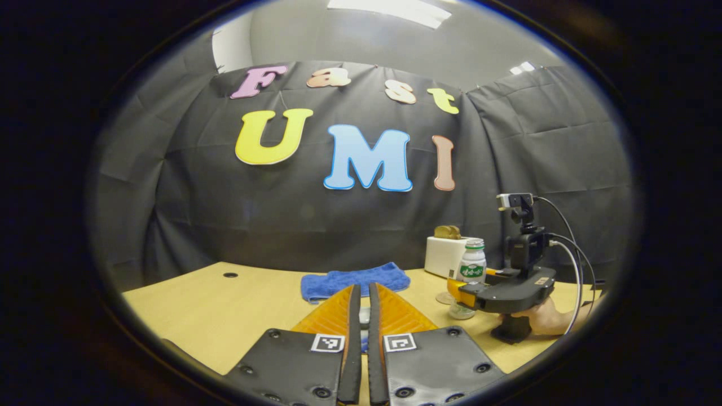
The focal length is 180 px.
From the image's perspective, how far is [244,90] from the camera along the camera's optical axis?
621 mm

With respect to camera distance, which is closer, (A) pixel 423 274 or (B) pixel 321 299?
(B) pixel 321 299

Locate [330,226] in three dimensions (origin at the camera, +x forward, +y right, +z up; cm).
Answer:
(69.7, -13.3, -8.7)

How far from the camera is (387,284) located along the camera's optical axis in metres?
0.521

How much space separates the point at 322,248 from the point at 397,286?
33.2 cm

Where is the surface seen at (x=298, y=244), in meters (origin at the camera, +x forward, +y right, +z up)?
(0.668, -0.262, -0.166)

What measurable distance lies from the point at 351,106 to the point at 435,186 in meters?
0.600

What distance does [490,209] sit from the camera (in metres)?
0.832

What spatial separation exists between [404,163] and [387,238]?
381 mm

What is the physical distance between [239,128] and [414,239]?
100.0cm

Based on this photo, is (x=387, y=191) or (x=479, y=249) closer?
(x=479, y=249)

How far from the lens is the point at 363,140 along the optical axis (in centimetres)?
75.4

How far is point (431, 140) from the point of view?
0.834 m

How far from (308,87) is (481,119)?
1119 mm

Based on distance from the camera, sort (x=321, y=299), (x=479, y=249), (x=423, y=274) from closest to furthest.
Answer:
(x=479, y=249)
(x=321, y=299)
(x=423, y=274)

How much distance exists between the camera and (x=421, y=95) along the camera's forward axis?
0.863 m

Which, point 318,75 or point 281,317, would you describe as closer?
point 281,317

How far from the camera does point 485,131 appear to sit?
2.963 ft

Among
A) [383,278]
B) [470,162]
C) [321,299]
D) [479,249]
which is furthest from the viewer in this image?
[470,162]

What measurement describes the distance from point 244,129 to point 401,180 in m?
0.777

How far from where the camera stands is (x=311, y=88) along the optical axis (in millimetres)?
725

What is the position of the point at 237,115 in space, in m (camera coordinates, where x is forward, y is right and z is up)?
(0.615, -0.629, 0.516)

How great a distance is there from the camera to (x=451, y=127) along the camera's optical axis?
34.55 inches
